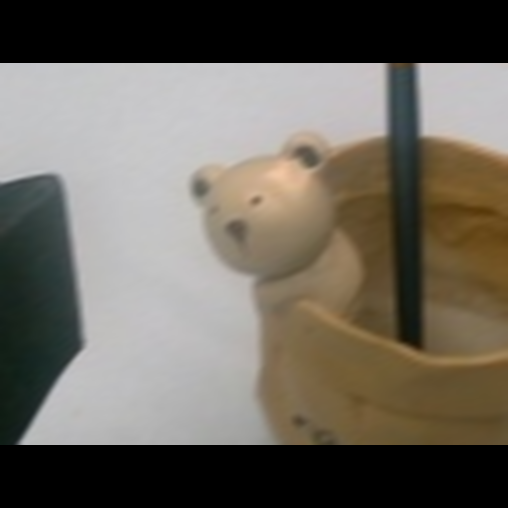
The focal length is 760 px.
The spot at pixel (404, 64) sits eighteen centimetres from the camera.
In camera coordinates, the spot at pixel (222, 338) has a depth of twenty-six centimetres.
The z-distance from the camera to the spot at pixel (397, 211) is eighteen centimetres.
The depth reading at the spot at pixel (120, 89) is thirty-eight centimetres.
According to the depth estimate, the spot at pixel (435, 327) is twenty-three centimetres from the camera.
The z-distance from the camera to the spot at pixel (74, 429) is twenty-five centimetres.
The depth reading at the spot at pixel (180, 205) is thirty-one centimetres.
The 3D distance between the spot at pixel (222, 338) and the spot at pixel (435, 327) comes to seven centimetres.
